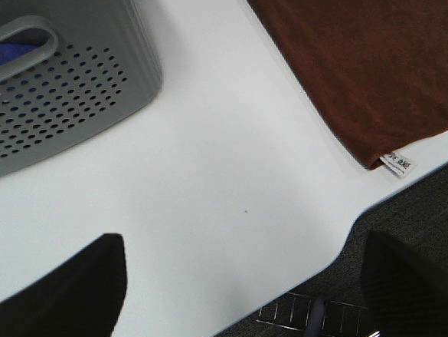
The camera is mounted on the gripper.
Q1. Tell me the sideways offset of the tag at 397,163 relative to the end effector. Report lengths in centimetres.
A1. 14 cm to the right

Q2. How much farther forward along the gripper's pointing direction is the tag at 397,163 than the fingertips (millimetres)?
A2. ~223 mm

